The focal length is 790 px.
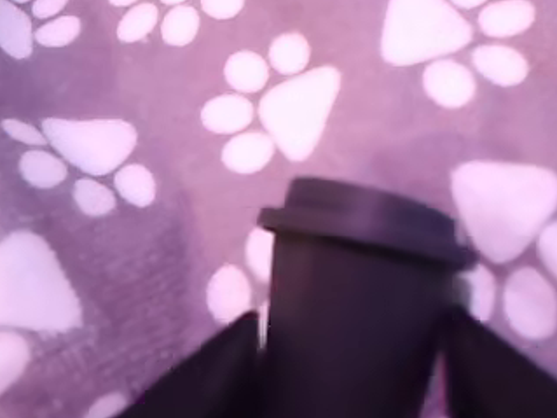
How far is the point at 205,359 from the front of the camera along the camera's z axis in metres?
0.114

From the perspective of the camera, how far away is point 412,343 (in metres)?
0.118

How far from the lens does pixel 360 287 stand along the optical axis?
11.6 cm

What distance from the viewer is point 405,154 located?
5.71 inches

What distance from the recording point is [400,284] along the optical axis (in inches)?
4.58

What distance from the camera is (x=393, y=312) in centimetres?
11.6

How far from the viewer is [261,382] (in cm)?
12.3

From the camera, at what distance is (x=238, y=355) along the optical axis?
11.6 cm
